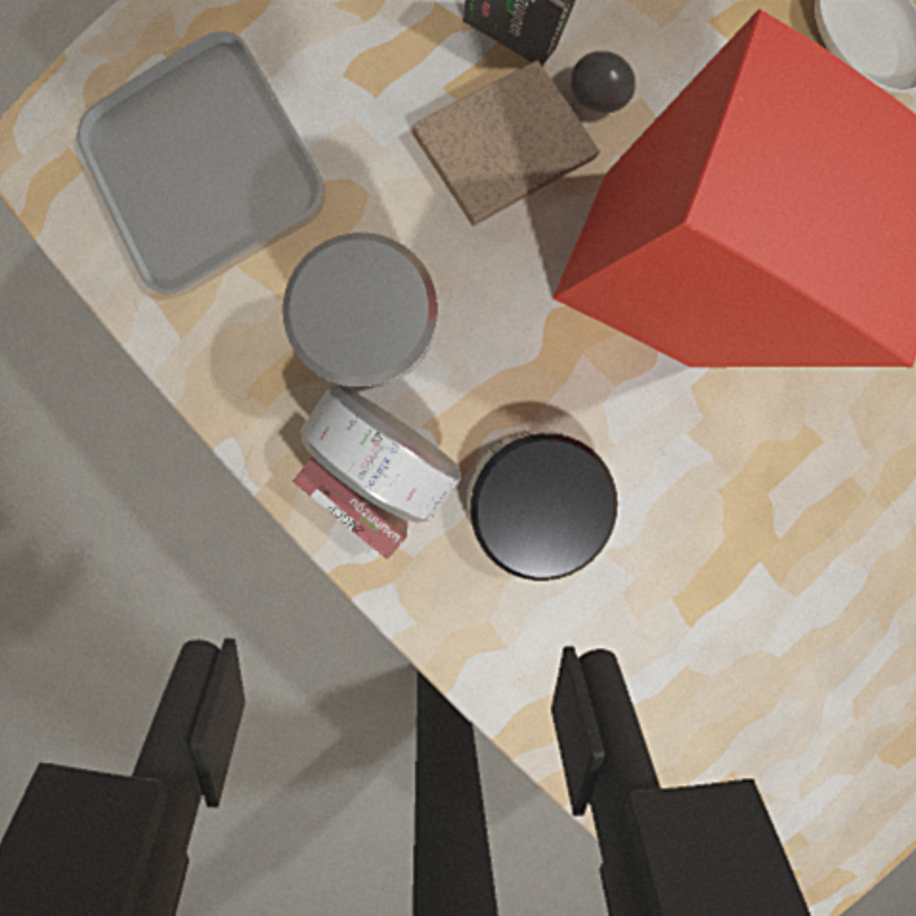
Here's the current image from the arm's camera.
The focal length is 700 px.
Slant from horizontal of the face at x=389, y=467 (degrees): 9°
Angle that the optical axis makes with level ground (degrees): 83°
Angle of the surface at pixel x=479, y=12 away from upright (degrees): 0°
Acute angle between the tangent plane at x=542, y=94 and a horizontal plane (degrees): 0°
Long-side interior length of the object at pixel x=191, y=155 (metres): 0.14 m
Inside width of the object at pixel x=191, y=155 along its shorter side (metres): 0.12 m
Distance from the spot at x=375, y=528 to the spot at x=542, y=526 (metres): 0.09 m
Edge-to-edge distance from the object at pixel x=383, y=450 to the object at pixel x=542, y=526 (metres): 0.01 m
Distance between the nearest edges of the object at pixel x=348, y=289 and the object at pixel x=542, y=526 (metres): 0.06 m
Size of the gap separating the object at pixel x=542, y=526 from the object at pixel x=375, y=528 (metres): 0.04 m
